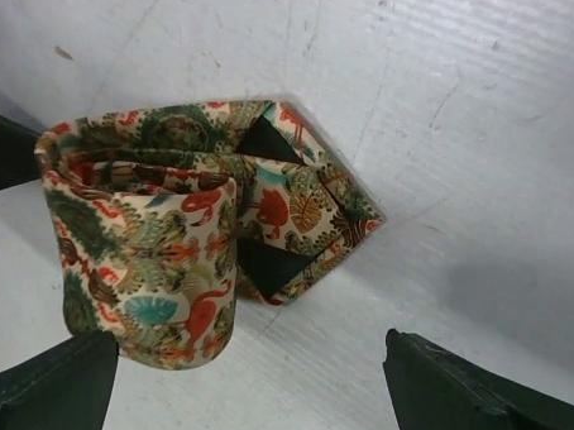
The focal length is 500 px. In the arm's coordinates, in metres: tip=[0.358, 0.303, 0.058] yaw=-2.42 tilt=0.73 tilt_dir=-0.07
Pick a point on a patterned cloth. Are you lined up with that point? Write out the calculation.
Patterned cloth: at (154, 256)
Spot straight below the gripper: (305, 272)
Error right in the picture ≈ -0.031 m
Error up in the picture ≈ 0.015 m
Picture right, in the arm's axes = (cos(yaw), sin(yaw)) = (cos(-2.42), sin(-2.42)) = (-0.751, -0.661)
Picture up, in the arm's axes = (-sin(yaw), cos(yaw)) = (0.661, -0.751)
Move = error right · picture right + error up · picture up = -0.031 · (-0.751, -0.661) + 0.015 · (0.661, -0.751) = (0.033, 0.009) m
Target = tip + move = (0.358, 0.303) + (0.033, 0.009) = (0.391, 0.312) m
Length of the move = √(0.033² + 0.009²) = 0.034 m
Lined up (within 0.02 m)? 0.034 ≥ 0.02, so no
